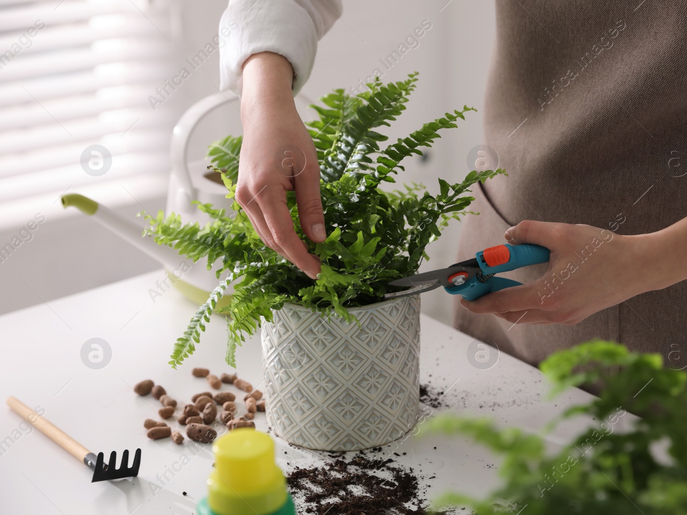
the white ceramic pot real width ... 13.7 cm
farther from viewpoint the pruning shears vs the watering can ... the watering can
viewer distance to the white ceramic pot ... 78.8 cm
